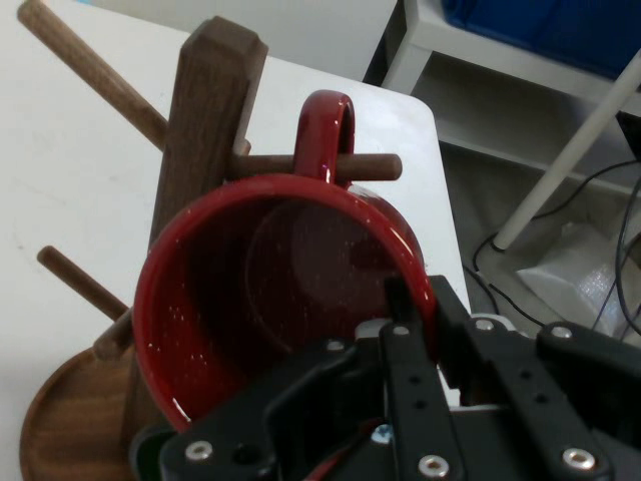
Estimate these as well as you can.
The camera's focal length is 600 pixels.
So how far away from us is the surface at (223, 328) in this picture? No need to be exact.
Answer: about 24 centimetres
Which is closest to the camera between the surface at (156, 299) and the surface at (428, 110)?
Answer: the surface at (156, 299)
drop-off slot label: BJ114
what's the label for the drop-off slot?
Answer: the drop-off slot is labelled BJ114.
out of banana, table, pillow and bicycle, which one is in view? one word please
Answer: table
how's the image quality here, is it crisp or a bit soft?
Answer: it's a bit soft and grainy, but the main things are still easy to make out.
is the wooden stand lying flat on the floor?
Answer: no, it's standing on the white table.
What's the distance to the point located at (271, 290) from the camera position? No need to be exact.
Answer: about 25 centimetres
